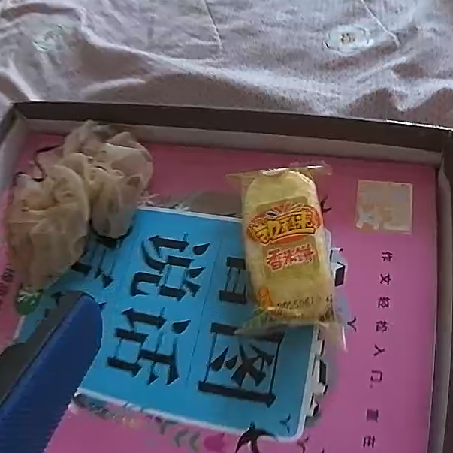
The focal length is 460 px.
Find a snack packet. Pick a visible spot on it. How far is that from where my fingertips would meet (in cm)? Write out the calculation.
Where the fingertips would meet: at (298, 287), depth ≈ 12.9 cm
Snack packet: at (285, 252), depth ≈ 21.7 cm
Ahead = object depth - fingertip depth = 21.7 - 12.9 = 8.8 cm
Right of the fingertips ≈ -0.6 cm
Down from the fingertips ≈ 0.7 cm
Distance = √(ahead² + right² + down²) = √(8.8² + (-0.6)² + 0.7²) = 8.8 cm
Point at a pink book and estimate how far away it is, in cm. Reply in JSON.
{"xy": [373, 424], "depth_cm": 18.6}
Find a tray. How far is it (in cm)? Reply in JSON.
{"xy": [452, 237], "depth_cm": 22.7}
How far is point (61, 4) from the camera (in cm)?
40.9
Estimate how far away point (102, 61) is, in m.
0.35
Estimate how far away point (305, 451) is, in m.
0.18
